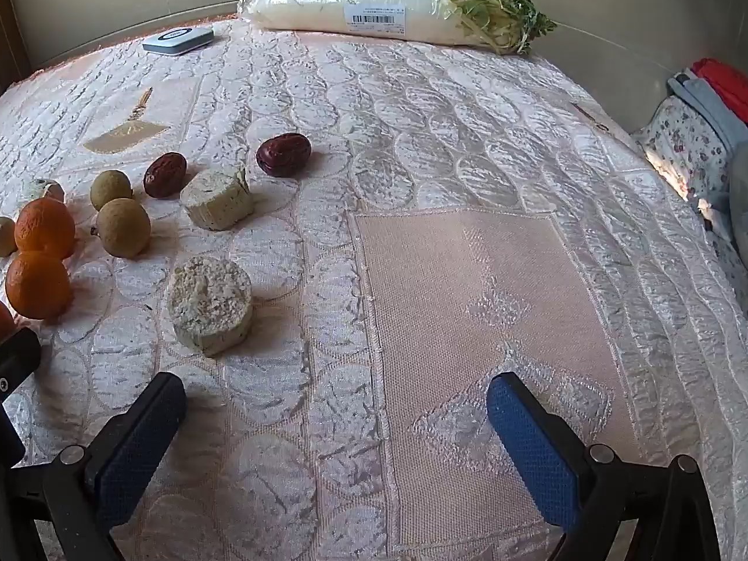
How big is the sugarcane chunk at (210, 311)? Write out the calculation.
Actual span ≈ 3.5 cm
Edges: (207, 254), (213, 356)
Span in the image = √((213 - 207)² + (356 - 254)²) = 102 px
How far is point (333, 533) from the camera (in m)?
0.085
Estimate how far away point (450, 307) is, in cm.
12.8
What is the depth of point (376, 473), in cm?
9.5
